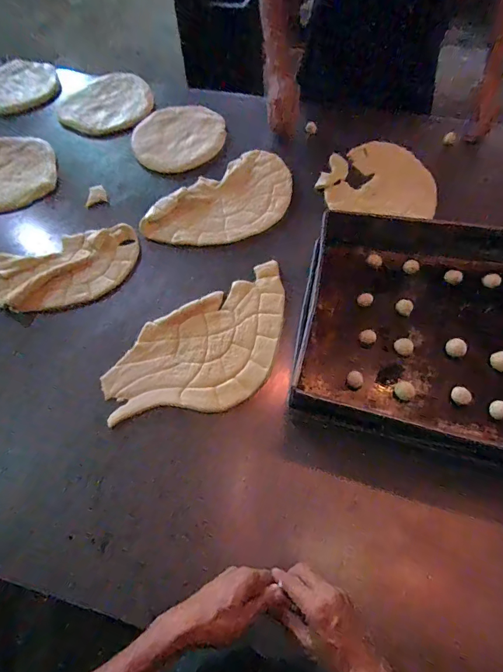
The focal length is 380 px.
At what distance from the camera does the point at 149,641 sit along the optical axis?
38.0cm

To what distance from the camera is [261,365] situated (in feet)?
2.26

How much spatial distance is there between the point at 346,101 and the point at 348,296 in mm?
663

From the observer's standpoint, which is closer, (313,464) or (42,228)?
(313,464)

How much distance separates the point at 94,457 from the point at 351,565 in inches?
17.42

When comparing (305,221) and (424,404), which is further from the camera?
(305,221)

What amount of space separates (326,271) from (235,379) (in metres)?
0.26

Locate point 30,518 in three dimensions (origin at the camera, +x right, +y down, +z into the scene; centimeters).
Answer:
(-35.7, 29.3, 61.1)

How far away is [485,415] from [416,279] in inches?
9.79

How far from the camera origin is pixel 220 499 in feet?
1.94

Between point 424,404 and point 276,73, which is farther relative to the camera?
point 276,73

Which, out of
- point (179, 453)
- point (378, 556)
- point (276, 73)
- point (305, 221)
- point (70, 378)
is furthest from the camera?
point (276, 73)

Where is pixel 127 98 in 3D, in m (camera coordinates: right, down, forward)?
(-0.364, -0.697, 1.115)

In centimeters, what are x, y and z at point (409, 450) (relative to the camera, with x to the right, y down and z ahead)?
(24.2, 17.5, 57.9)

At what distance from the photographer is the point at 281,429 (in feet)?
2.01

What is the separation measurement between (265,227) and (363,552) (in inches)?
25.95

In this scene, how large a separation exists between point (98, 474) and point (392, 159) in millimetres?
943

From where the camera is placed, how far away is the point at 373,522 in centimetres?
56.7

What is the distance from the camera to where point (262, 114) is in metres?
1.01

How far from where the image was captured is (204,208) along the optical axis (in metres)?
0.88

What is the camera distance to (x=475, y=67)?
3.007 ft

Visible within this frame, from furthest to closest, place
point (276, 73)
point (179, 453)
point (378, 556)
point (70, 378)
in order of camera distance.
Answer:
1. point (276, 73)
2. point (70, 378)
3. point (179, 453)
4. point (378, 556)

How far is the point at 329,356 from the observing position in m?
0.62
